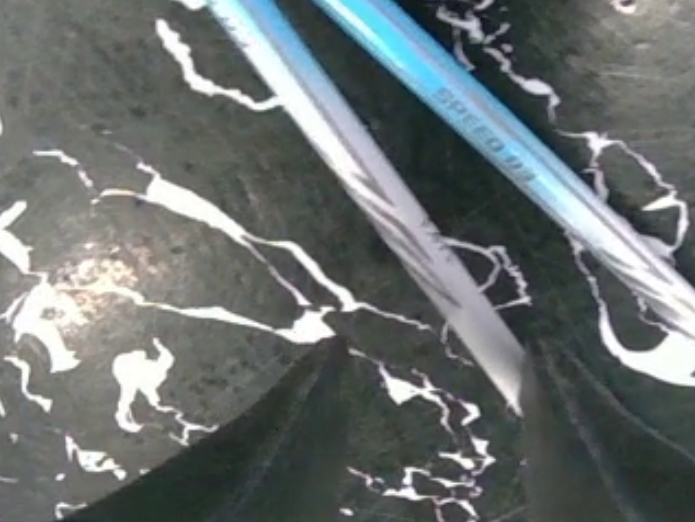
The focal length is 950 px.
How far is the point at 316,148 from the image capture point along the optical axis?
147mm

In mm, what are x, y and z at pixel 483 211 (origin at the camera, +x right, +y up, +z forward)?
(22, 8, 151)

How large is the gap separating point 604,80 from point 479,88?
0.060 feet

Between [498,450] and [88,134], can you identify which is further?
[88,134]

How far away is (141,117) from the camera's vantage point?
0.15m

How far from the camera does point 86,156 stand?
0.15m

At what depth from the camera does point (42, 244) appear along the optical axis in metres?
0.16

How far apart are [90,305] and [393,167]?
0.197 feet

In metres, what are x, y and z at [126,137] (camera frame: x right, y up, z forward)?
(-0.034, 0.019, 0.150)

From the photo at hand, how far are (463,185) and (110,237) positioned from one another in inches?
2.32

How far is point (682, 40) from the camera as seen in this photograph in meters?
0.13

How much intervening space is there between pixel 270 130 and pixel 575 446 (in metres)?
0.07

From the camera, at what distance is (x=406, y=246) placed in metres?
0.16

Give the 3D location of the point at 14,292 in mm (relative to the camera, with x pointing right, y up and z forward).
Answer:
(-57, -5, 170)

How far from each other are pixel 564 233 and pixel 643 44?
0.03m

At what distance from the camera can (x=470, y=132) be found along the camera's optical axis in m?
0.14

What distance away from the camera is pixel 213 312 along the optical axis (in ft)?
0.55

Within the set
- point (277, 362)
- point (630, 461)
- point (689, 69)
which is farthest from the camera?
point (277, 362)

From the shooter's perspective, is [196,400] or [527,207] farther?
[196,400]

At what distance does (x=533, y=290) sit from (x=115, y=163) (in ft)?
0.23

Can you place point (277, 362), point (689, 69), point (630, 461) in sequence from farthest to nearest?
point (277, 362), point (689, 69), point (630, 461)

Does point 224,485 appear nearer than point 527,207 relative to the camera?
Yes

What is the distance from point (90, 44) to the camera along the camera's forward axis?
0.464 ft
